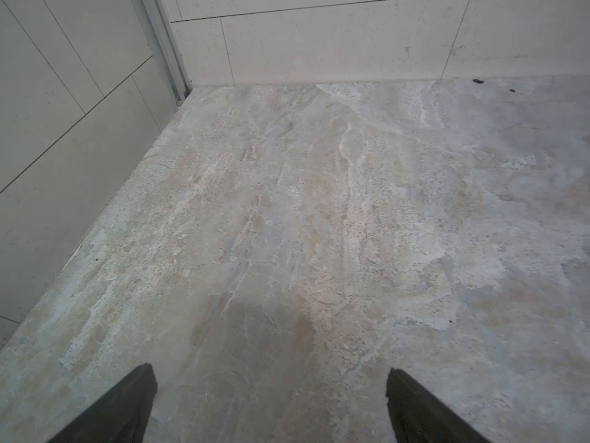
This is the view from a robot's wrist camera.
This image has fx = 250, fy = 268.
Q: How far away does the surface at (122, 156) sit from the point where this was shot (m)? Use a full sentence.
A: The depth of the surface at (122, 156) is 0.322 m.
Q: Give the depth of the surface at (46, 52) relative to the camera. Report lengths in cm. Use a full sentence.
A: The depth of the surface at (46, 52) is 23.2 cm.
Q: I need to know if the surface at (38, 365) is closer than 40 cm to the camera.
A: yes
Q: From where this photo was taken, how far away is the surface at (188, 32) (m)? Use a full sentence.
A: The estimated depth of the surface at (188, 32) from the camera is 0.351 m.
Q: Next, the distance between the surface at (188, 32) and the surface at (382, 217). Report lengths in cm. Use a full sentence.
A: The direct distance between the surface at (188, 32) and the surface at (382, 217) works out to 36.9 cm.
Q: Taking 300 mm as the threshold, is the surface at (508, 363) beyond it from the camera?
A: no
